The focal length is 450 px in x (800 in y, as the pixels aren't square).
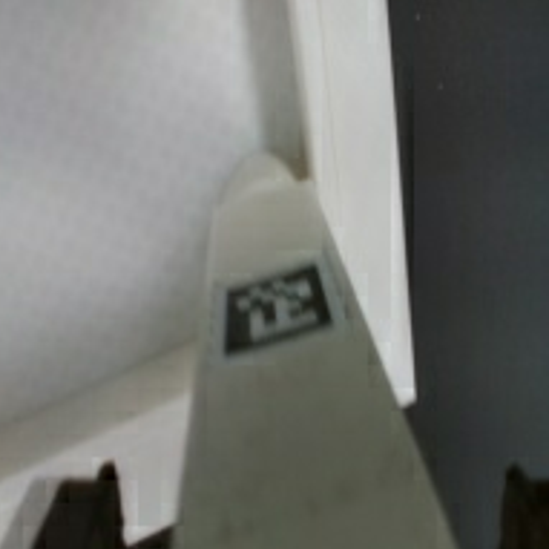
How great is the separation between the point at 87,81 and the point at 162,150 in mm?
28

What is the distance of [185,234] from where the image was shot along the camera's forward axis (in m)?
0.173

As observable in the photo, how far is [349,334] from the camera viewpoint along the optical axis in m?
0.081

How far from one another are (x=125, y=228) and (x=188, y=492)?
0.119 meters

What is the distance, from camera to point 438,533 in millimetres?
51

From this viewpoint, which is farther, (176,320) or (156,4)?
(176,320)

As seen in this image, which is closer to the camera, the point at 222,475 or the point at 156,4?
the point at 222,475

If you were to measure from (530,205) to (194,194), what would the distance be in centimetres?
14.1

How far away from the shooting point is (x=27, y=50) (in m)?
0.156

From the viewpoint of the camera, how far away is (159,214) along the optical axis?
0.561 feet

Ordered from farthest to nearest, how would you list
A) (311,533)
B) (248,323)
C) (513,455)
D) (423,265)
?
1. (513,455)
2. (423,265)
3. (248,323)
4. (311,533)

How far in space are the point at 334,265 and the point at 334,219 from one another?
0.170 feet

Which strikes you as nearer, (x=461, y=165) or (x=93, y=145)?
(x=93, y=145)

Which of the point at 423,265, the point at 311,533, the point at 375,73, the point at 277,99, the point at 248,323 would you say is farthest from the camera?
the point at 423,265

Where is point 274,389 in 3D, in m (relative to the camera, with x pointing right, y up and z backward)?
(0.000, -0.011, -0.075)

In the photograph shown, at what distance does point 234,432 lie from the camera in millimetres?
70

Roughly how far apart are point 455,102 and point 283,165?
0.235 feet

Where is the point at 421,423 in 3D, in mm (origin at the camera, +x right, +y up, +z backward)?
(67, -38, -206)

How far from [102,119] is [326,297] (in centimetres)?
10.7

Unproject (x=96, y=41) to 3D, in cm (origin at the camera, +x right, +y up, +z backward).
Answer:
(-6.2, 4.5, -15.8)

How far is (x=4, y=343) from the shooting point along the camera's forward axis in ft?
0.568

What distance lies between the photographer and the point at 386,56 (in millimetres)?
144

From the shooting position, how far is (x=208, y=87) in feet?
0.542
